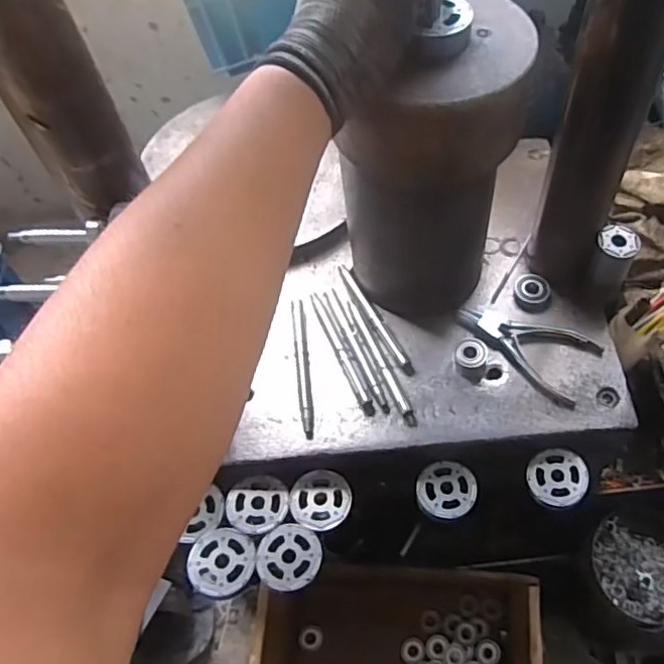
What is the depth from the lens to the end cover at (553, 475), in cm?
53.6
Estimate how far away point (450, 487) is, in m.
0.531
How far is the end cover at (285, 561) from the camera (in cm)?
49.8
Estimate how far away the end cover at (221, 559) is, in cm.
48.9
